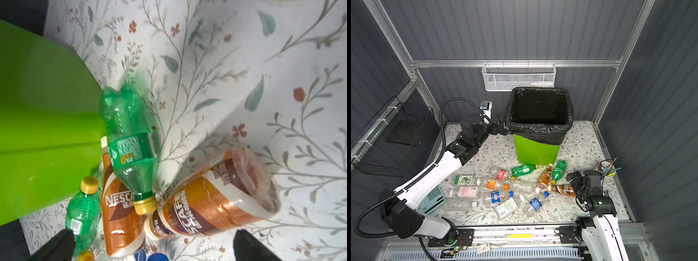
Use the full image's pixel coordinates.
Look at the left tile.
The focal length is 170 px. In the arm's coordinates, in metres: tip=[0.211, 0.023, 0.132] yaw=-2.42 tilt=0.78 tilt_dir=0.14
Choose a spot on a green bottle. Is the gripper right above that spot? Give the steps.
Green bottle: pixel (129, 143)
Spot straight below the gripper: (197, 202)
Gap right in the image: about -0.091 m
Gap up in the image: about 0.044 m
Image right, in the arm's axes = (cos(yaw), sin(yaw)) = (cos(-2.42), sin(-2.42)) = (-0.751, -0.661)
Image up, in the arm's axes = (-sin(yaw), cos(yaw)) = (0.661, -0.751)
Move = gap right * image right + gap up * image up = -0.091 * (-0.751, -0.661) + 0.044 * (0.661, -0.751) = (0.097, 0.027) m
Target = tip + move = (0.211, 0.023) + (0.097, 0.027) = (0.308, 0.050) m
Length of the move = sqrt(0.097^2 + 0.027^2) = 0.101 m
Lined up (within 0.02 m)? 0.101 >= 0.02, so no
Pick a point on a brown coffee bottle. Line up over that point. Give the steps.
Brown coffee bottle: pixel (215, 202)
Spot straight below the gripper: (197, 202)
Gap right in the image: about 0.016 m
Gap up in the image: about 0.006 m
Image right, in the arm's axes = (cos(yaw), sin(yaw)) = (cos(-2.42), sin(-2.42)) = (-0.751, -0.661)
Image up, in the arm's axes = (-sin(yaw), cos(yaw)) = (0.661, -0.751)
Move = gap right * image right + gap up * image up = 0.016 * (-0.751, -0.661) + 0.006 * (0.661, -0.751) = (-0.008, -0.015) m
Target = tip + move = (0.211, 0.023) + (-0.008, -0.015) = (0.203, 0.008) m
Length of the move = sqrt((-0.008)^2 + (-0.015)^2) = 0.017 m
Lined up to begin with (within 0.02 m)? 0.017 < 0.02, so yes
